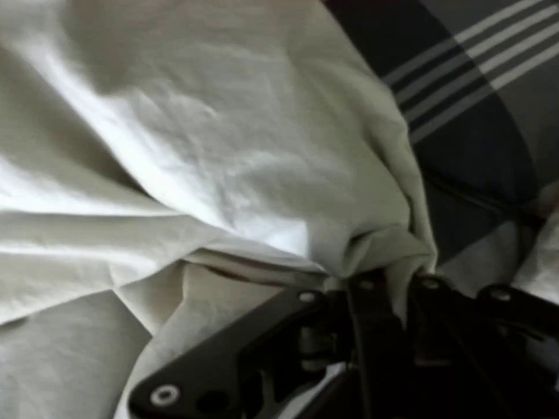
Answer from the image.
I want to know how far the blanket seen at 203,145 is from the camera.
5.2 in.
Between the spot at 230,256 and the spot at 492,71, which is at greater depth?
The spot at 492,71.
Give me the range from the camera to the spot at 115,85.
5.1 in.
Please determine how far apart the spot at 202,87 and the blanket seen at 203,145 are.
0.7 in.
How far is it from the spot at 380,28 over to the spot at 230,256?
5.8 in.
